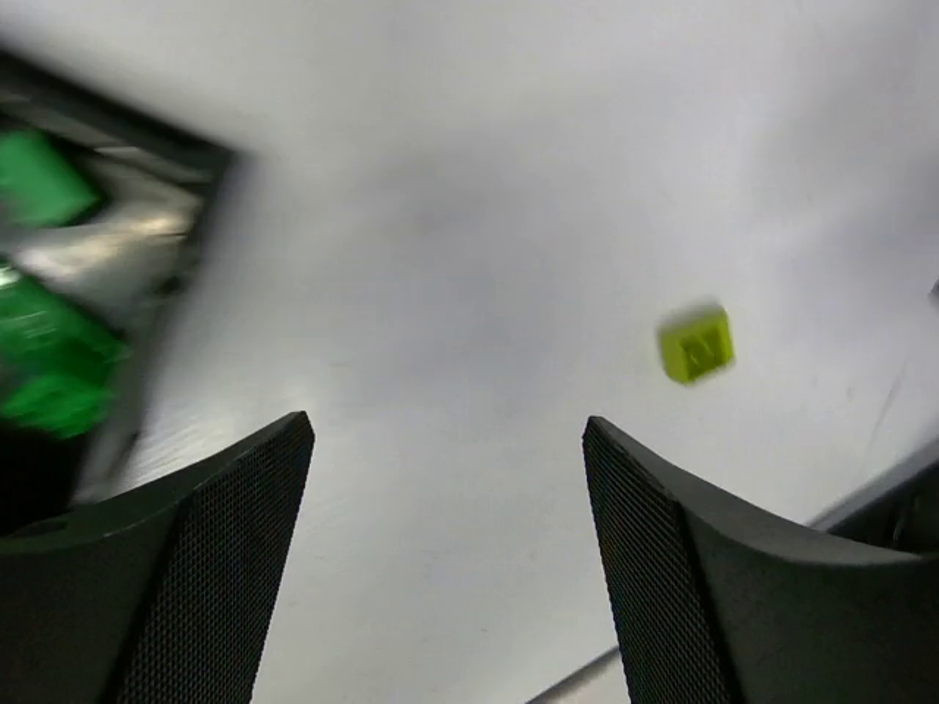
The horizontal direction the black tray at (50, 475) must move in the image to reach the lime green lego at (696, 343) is right.
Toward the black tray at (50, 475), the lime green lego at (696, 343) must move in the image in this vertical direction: down.
